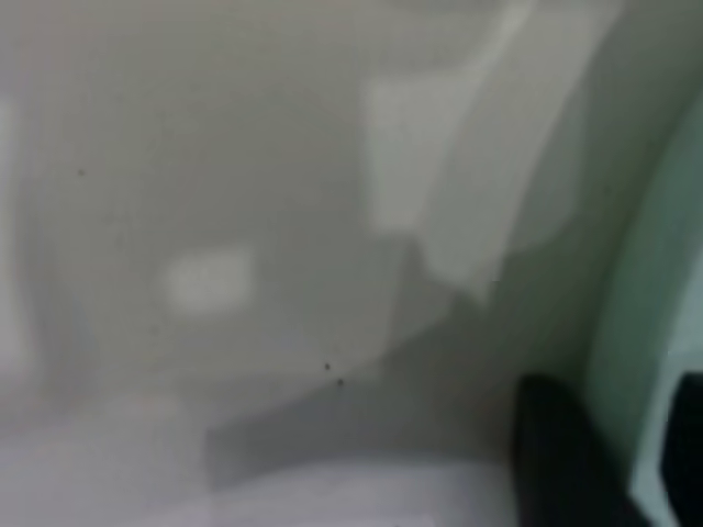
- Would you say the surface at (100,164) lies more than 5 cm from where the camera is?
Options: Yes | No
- Yes
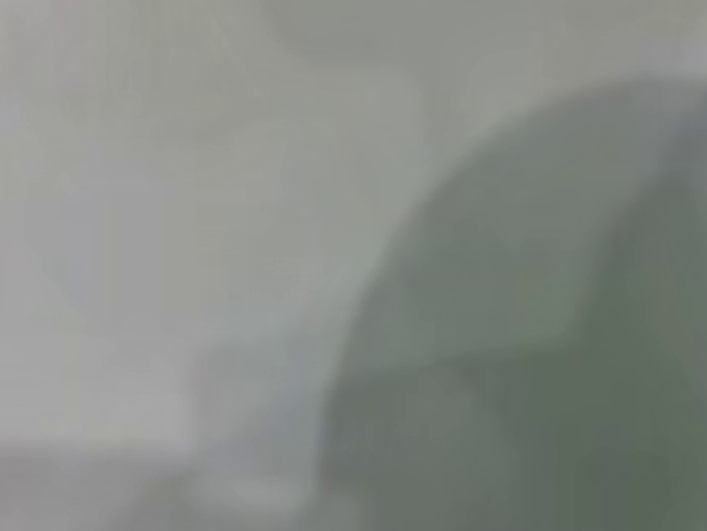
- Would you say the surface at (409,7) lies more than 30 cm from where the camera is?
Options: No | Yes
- No
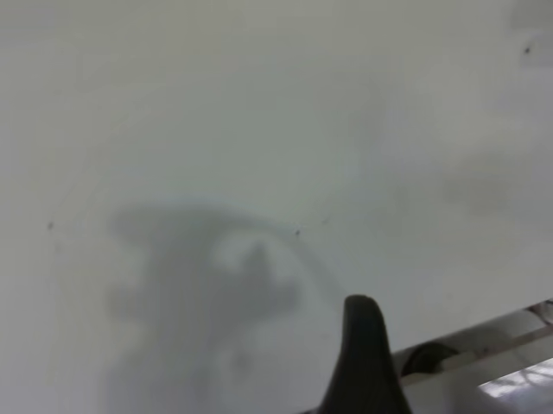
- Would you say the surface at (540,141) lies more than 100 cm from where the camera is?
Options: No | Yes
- No
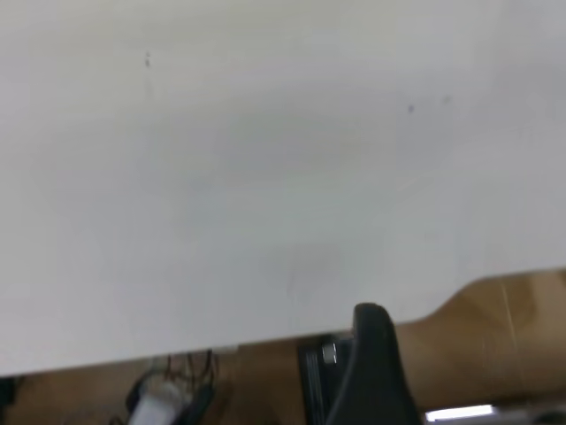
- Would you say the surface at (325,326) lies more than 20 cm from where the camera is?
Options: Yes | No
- Yes
